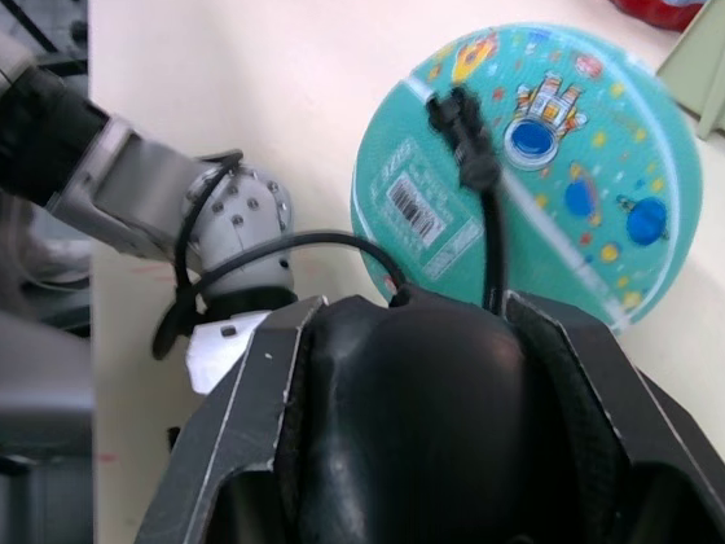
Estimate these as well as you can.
Q: Which one's further back, the spot at (723, 270) or the spot at (681, 1)?
A: My answer is the spot at (681, 1).
Q: Which is the more distant of the small black fitting at (461, 135) and the spot at (306, 143)?
A: Farther: the spot at (306, 143)
Q: Please compute the straight-line distance between the spot at (681, 1) and the small black fitting at (461, 135). (Unit: millimetres)
A: I'd say 544 mm.
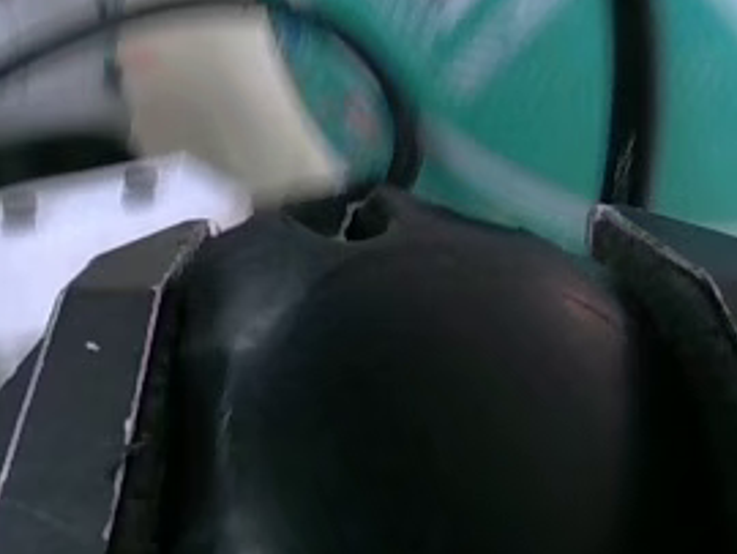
Q: Which one's further back, the spot at (4, 214) or the black handle at (408, 492)?
A: My answer is the spot at (4, 214).
Q: Which is the more distant of the spot at (102, 45) and the spot at (388, 457)?
A: Farther: the spot at (102, 45)
Q: Please compute the straight-line distance between the spot at (4, 214) and the black handle at (408, 492). (Unit: millimetres)
A: I'd say 162 mm.
